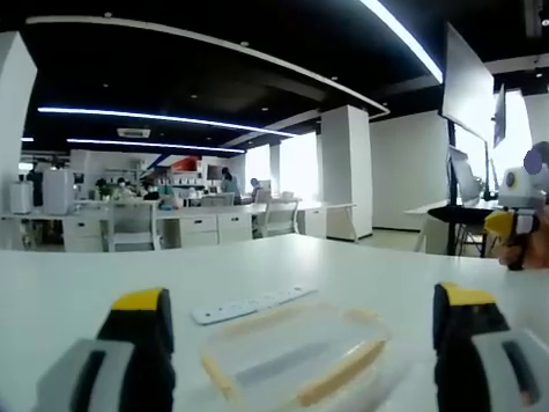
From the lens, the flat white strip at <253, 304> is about 0.48 m away.
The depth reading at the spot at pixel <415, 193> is 4.80 m.
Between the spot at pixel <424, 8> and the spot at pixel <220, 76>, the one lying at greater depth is the spot at pixel <220, 76>.
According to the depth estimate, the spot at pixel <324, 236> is 3.59 m from the camera.
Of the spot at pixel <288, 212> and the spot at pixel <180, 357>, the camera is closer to the spot at pixel <180, 357>.
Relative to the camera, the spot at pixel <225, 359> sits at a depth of 0.30 m.
